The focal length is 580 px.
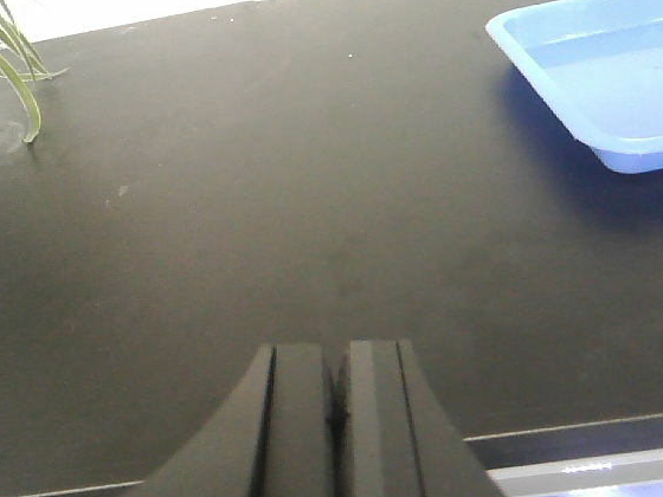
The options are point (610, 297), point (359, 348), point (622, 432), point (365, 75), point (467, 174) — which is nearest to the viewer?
point (359, 348)

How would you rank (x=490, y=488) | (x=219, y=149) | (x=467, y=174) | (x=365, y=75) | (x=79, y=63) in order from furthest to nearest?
(x=79, y=63), (x=365, y=75), (x=219, y=149), (x=467, y=174), (x=490, y=488)

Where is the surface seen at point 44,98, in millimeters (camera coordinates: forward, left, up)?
(632, 311, 163)

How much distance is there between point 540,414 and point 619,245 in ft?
0.378

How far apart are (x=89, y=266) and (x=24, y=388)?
0.311 ft

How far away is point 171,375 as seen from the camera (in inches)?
11.61

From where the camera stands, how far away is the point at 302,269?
33.8 cm

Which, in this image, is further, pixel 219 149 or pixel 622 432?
pixel 219 149

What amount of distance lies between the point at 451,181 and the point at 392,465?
12.38 inches

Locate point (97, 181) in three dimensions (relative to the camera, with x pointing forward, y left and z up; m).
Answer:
(0.468, 0.187, 0.054)

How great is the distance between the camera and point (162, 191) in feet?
1.434

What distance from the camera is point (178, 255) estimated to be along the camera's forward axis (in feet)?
1.220

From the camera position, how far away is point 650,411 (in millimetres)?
234

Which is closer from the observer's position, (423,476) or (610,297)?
(423,476)

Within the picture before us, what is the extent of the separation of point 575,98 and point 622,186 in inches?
4.57

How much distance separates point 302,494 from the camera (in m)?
0.077

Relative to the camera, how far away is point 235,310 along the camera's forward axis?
32.2cm

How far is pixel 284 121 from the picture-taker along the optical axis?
0.489 metres

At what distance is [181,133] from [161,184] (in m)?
0.081

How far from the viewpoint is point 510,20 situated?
49.7 cm

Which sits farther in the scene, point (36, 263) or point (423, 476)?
point (36, 263)

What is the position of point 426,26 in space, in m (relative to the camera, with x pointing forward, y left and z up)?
(0.597, -0.099, 0.230)

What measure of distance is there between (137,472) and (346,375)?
194 mm
